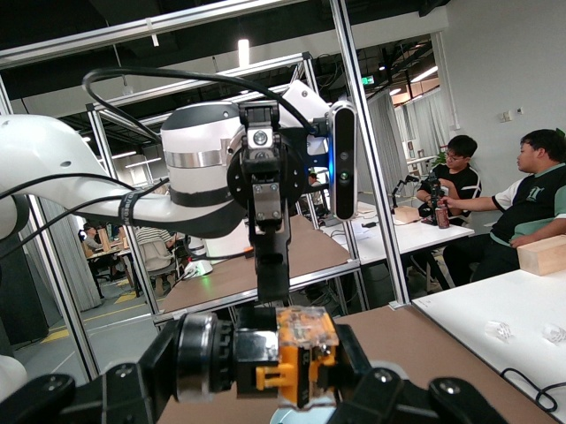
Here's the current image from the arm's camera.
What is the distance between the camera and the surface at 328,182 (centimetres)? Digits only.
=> 30.9
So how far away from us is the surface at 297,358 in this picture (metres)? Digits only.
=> 0.123
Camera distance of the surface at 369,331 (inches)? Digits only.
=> 46.2
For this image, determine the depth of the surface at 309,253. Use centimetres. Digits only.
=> 238.2
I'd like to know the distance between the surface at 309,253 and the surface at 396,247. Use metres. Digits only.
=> 1.144
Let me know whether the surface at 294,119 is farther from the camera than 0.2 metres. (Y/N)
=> Y
